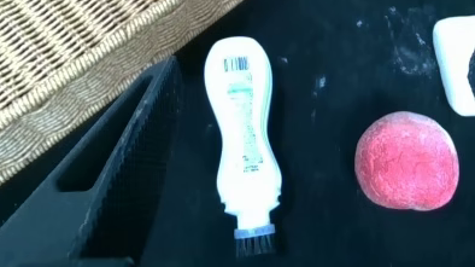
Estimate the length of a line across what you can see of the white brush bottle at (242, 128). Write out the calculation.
Physical span: about 13.7 cm
Edge pixels: (234, 36), (253, 237)
Span in the image = sqrt((253 - 234)^2 + (237 - 36)^2) = 202 px
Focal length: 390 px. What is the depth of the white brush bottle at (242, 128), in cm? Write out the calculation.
Depth = focal length * physical span / span in the image = 390 * 13.7 / 202 = 26.5 cm
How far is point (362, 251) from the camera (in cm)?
27.7
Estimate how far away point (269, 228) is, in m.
0.246
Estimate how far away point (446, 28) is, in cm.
33.6
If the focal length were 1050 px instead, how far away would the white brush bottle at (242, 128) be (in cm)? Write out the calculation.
Depth = focal length * physical span / span in the image = 1050 * 13.7 / 202 = 71.2 cm
